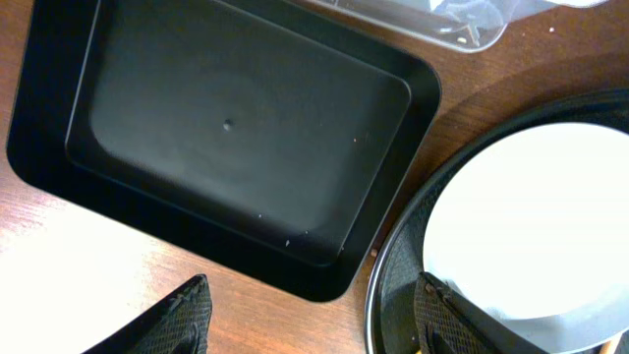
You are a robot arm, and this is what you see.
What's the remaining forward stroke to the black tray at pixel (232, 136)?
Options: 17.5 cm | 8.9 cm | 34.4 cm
17.5 cm
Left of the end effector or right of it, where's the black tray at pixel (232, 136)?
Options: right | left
left
